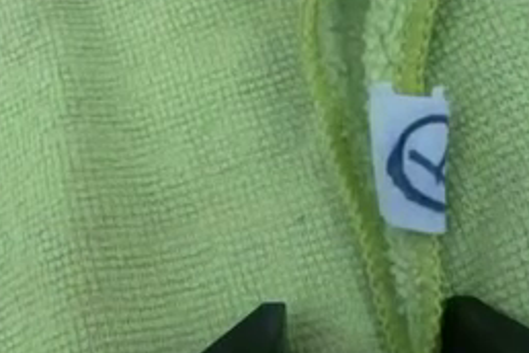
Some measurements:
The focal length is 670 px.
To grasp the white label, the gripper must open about one centimetre.
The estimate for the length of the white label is two centimetres.
